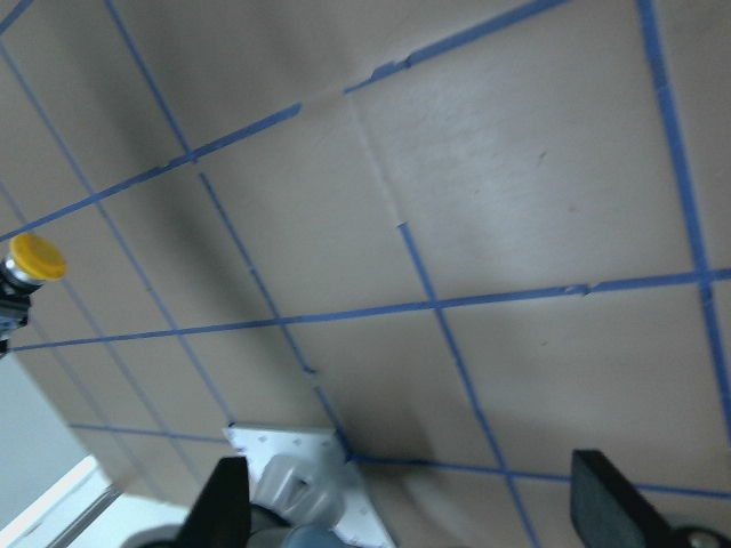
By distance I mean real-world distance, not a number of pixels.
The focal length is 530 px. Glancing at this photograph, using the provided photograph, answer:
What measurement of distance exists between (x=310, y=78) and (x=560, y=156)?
242 mm

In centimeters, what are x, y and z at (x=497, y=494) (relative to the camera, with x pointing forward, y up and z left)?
(67.0, -27.7, -16.5)

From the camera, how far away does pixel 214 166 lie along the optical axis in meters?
0.627

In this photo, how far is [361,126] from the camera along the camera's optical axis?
0.506 metres

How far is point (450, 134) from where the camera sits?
0.467 metres

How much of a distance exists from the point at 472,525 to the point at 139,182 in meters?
0.650

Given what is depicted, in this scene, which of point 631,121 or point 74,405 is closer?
point 631,121

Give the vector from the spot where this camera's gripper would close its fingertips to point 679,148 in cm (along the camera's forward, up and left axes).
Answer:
(22.7, 15.1, -21.7)

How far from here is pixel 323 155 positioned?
0.543 meters

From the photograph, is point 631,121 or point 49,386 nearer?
point 631,121

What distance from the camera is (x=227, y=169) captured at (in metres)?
0.619

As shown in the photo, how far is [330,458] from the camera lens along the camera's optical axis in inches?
31.37

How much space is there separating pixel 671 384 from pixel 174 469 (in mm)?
1011

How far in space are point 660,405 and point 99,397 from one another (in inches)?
42.88

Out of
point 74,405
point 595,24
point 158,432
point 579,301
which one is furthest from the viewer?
point 74,405

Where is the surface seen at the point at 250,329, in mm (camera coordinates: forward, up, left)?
(753, -76, 165)

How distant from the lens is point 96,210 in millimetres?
793

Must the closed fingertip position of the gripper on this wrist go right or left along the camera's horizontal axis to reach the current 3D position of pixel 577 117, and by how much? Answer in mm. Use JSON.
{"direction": "right", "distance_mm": 151}

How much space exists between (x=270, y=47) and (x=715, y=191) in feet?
1.319

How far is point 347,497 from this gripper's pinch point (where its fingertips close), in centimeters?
72.7

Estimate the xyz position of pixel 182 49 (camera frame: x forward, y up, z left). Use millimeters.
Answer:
(562, 240, 196)

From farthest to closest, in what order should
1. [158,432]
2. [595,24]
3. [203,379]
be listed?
[158,432]
[203,379]
[595,24]

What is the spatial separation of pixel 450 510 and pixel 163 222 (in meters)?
0.564

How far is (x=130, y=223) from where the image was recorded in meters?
0.766

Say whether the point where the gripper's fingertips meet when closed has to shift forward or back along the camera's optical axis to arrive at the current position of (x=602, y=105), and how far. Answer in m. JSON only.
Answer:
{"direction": "forward", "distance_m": 0.237}

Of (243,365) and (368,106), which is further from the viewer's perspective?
(243,365)

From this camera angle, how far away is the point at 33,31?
660mm
